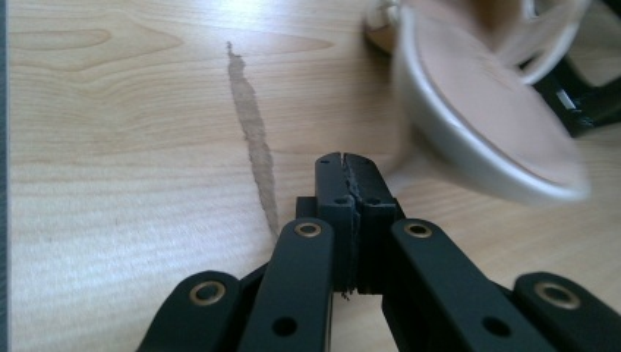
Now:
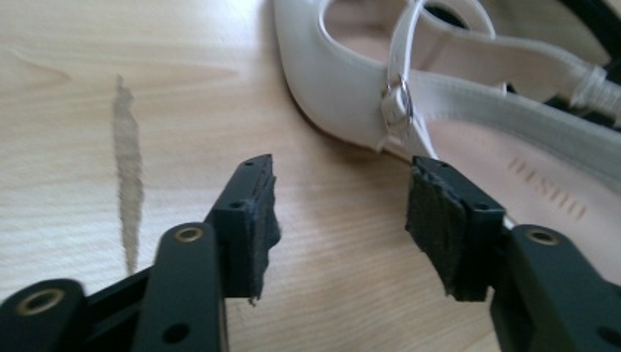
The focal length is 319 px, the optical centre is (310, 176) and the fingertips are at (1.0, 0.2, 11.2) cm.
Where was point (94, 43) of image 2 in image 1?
[199, 9]
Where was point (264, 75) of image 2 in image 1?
[357, 48]
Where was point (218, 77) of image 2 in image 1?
[317, 47]
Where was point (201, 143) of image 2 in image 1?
[313, 110]
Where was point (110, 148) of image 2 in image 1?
[233, 113]
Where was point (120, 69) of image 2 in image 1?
[228, 36]
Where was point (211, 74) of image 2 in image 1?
[310, 44]
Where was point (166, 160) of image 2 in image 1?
[285, 125]
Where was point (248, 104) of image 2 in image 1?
[348, 76]
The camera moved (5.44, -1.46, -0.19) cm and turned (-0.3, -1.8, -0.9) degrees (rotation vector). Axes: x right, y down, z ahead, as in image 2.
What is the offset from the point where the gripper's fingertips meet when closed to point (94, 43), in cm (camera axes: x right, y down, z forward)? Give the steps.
Same point in image 1: (199, 9)
Lens distortion: small
Corrected for the turn = (199, 9) rotated by (0.3, 1.8, 0.9) degrees = (212, 7)
Parallax in x = 212 − 94 = 118 px
Pixels from centre = 212 − 310 = -98 px
Depth = (focal length × move right − pixels from centre × move ahead) / parallax = (319 × 5.44 − (-98) × (-0.19)) / 118 = (1735.36 − 18.62) / 118 = 1716.74 / 118 = 14.5 cm
Right of the camera ≈ -9.9 cm
Down from the camera ≈ -6.2 cm
Offset = (right, down, depth) − fingertips = (-9.9, -6.2, 14.5) − (1.0, 0.2, 11.2) = (-10.9, -6.4, 3.3) cm
Between the fingers? no
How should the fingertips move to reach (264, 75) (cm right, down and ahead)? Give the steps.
Same point in image 1: (357, 48)
Lens distortion: small
Corrected for the turn = (357, 48) rotated by (0.3, 1.8, 0.9) degrees = (369, 46)
Parallax in x = 369 − 264 = 105 px
Pixels from centre = 369 − 310 = 59 px
Depth = (focal length × move right − pixels from centre × move ahead) / parallax = (319 × 5.44 − 59 × (-0.19)) / 105 = (1735.36 − (-11.21)) / 105 = 1746.57 / 105 = 16.6 cm
Right of the camera = (x − centre x) × depth / focal length = (264 − 310) × 16.6 / 319 = -2.4 cm
Down from the camera = (y − centre y) × depth / focal length = (75 − 176) × 16.6 / 319 = -5.3 cm
Offset = (right, down, depth) − fingertips = (-2.4, -5.3, 16.6) − (1.0, 0.2, 11.2) = (-3.4, -5.5, 5.4) cm
Between the fingers? no
